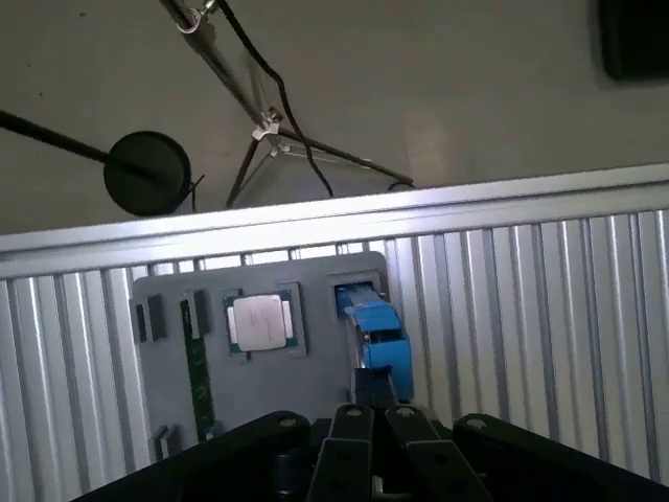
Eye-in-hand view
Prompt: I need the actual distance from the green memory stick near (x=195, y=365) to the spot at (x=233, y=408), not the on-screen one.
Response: Roughly 4.6 cm in a straight line.

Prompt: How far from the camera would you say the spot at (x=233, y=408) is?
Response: About 33.0 cm.

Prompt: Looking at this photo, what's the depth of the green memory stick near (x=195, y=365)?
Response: Close to 32.6 cm.

